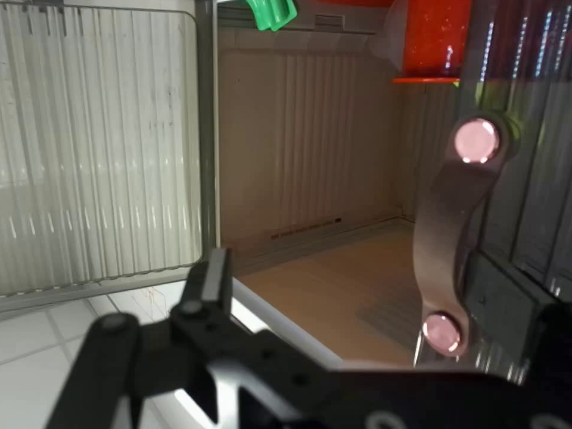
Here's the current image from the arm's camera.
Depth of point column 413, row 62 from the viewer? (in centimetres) 24.1 centimetres
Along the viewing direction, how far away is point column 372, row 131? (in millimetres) 475 millimetres
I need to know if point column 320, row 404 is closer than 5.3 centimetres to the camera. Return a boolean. false
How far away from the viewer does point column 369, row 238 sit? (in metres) 0.481 metres
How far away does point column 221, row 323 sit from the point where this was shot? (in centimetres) 10.9 centimetres
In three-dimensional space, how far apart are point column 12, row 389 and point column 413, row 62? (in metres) 2.115 metres
